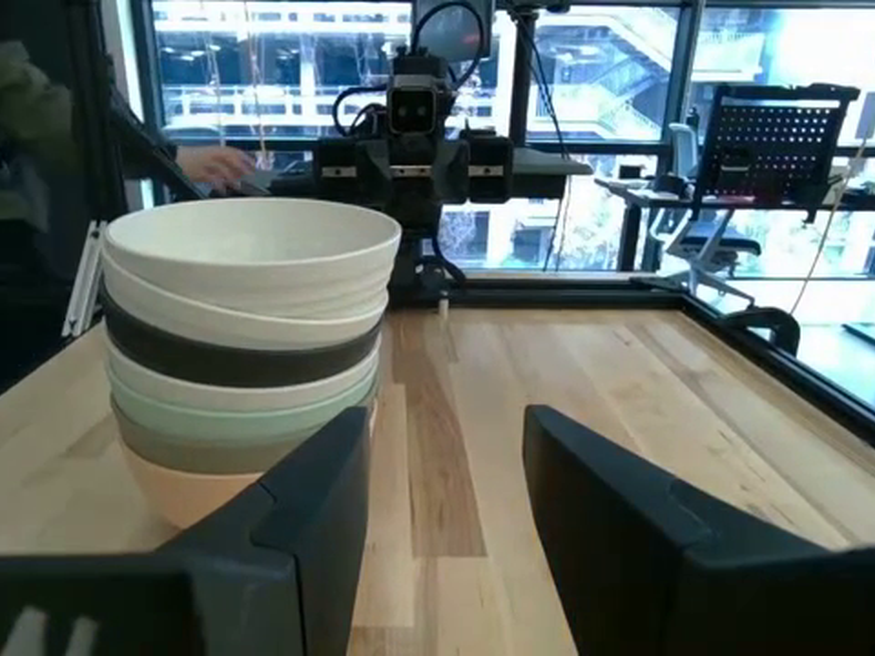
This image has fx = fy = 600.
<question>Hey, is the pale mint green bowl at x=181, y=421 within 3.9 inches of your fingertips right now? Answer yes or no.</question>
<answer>No</answer>
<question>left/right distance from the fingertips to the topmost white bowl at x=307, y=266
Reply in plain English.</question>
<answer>Estimate: 1.9 inches left.</answer>
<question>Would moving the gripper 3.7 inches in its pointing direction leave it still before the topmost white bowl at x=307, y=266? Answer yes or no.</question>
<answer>Yes</answer>
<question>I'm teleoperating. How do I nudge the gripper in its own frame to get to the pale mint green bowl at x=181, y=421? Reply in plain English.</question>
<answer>Move 4.5 inches left, 3.3 inches down and 6.0 inches forward.</answer>
